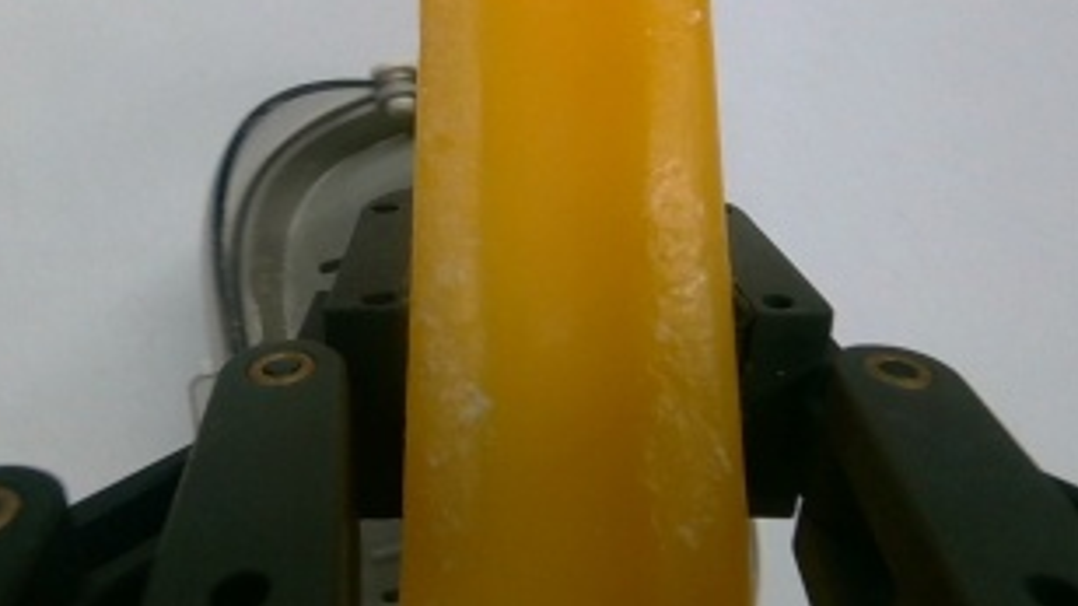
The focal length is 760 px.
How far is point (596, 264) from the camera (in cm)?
7.5
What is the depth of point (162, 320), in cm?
17.3
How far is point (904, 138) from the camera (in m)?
0.22
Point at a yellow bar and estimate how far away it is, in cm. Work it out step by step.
Location: (575, 520)
Opposite edges: (414, 269), (726, 269)
Apparent size = 726 − 414 = 312 px
Physical size ≈ 3.1 cm
Distance = focal length × physical size / apparent size = 760 × 3.1 / 312 = 7.6 cm
